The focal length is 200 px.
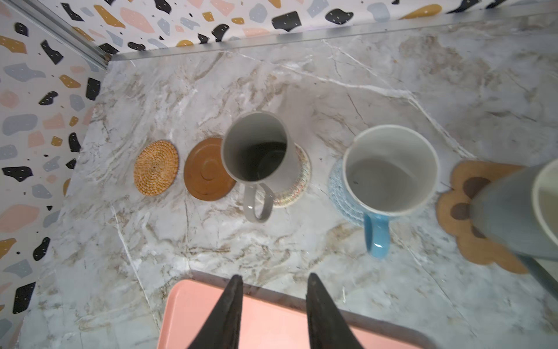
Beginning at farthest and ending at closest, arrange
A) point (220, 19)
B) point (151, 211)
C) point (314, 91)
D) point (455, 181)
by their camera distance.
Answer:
point (220, 19), point (151, 211), point (314, 91), point (455, 181)

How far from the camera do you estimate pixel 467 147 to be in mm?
265

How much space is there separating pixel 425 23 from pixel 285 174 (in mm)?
350

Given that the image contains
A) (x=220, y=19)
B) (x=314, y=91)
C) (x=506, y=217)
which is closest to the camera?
(x=506, y=217)

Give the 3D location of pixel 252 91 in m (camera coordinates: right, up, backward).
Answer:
(-0.045, 0.147, -0.380)

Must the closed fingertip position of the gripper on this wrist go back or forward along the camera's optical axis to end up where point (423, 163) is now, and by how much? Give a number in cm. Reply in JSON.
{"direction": "forward", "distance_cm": 9.5}

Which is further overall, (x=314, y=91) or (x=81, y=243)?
(x=81, y=243)

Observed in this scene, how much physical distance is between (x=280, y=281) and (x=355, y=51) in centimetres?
37.6

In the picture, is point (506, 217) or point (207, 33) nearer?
point (506, 217)

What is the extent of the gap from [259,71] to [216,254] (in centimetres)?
32.5

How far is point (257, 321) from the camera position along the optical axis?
28.4 cm

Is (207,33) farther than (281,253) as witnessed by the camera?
Yes

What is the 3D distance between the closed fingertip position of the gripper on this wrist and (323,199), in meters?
0.219

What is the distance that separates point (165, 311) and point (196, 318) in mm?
52

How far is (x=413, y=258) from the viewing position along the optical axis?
0.832 ft

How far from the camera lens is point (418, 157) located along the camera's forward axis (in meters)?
0.194

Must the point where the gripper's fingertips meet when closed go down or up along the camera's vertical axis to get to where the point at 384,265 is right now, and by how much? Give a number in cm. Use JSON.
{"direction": "down", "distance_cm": 6.4}

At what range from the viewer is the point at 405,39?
321mm

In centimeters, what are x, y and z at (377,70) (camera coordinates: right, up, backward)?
(16.9, 15.7, -32.2)

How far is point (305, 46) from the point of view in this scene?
14.58 inches

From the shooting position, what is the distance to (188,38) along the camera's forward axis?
464 millimetres

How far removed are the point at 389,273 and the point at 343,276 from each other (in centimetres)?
5.7

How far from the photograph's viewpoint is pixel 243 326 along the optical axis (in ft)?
0.944

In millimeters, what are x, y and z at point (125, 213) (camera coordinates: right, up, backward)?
(-304, -77, -396)

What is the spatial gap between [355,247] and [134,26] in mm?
625

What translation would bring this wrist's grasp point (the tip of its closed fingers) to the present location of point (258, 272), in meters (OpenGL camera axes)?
(-0.025, -0.094, -0.207)

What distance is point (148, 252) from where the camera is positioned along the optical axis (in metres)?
0.362
